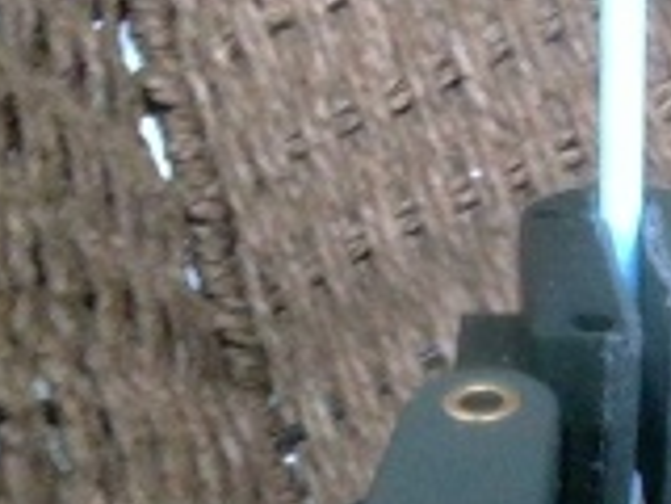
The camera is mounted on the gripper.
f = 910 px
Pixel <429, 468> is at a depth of 2.8 in.
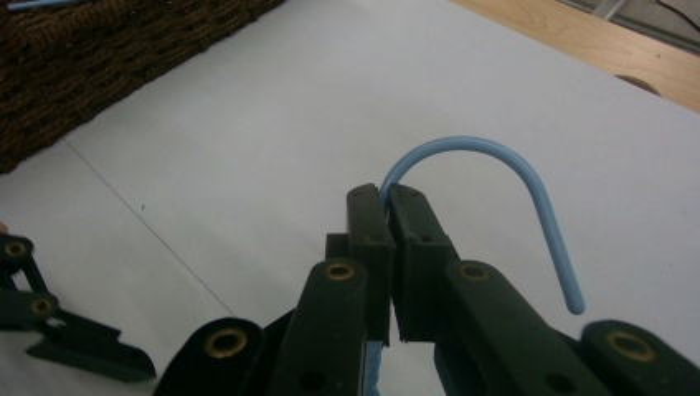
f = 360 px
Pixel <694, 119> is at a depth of 9.6 in.
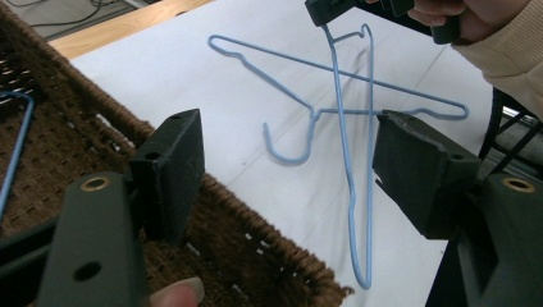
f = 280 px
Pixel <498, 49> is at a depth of 9.8 in.
